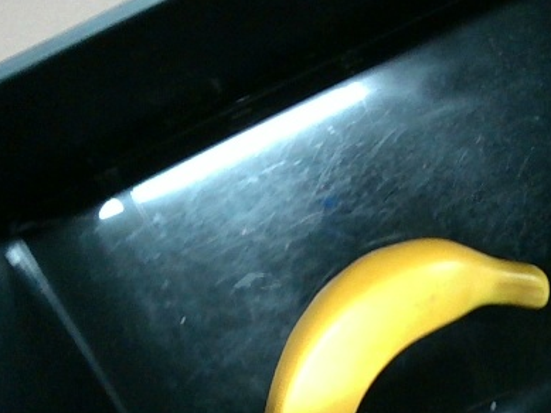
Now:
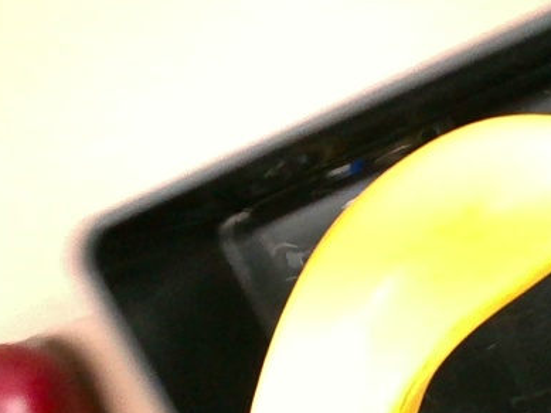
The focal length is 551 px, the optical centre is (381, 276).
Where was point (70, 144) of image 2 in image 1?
out of view
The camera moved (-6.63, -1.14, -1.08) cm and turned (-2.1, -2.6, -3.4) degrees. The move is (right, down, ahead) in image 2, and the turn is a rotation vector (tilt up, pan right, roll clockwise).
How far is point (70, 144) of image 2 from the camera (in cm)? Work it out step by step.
Match in image 1: out of view, so can't triangulate
Depth by eye ~ 23.7 cm
